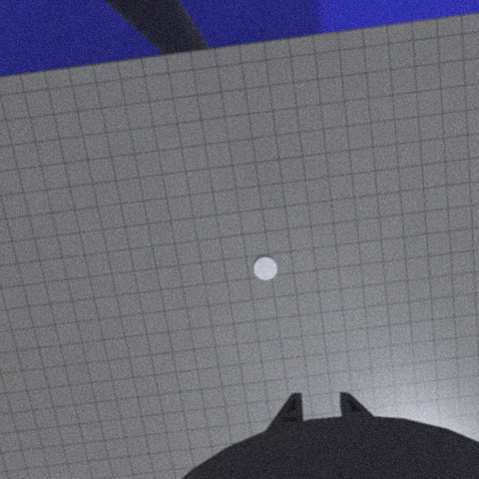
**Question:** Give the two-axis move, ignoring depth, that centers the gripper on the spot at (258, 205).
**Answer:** Left: 3.9 centimetres / up: 2.8 centimetres.

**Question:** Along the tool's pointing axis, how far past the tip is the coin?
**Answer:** Roughly 29.1 centimetres.

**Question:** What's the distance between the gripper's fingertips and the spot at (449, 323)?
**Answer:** Roughly 34.9 centimetres.

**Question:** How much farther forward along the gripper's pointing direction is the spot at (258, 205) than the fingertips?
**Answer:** Roughly 29.5 centimetres.

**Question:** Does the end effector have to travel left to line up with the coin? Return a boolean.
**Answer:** True

